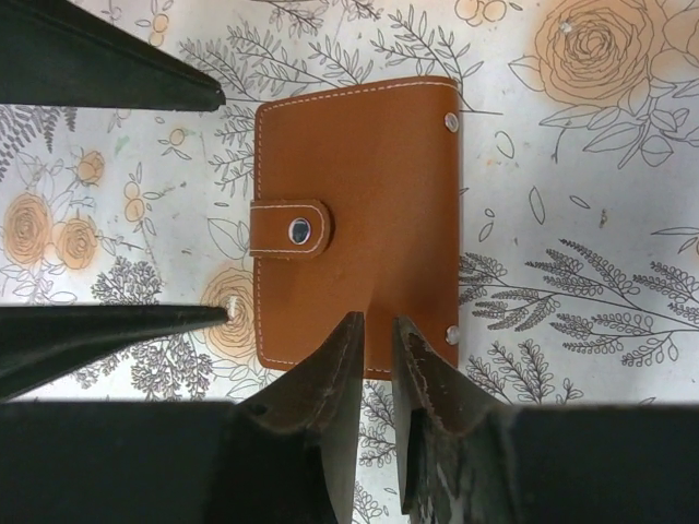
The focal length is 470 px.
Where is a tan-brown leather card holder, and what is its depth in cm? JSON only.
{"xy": [353, 213], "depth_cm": 16.9}
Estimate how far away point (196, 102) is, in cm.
15.3
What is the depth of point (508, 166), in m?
0.166
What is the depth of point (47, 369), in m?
0.133
